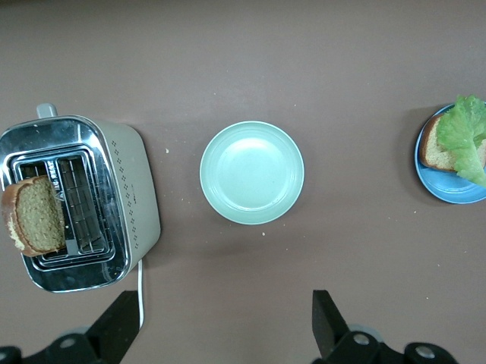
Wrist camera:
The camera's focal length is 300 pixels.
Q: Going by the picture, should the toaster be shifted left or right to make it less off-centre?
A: right
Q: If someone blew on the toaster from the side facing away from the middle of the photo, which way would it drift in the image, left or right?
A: right
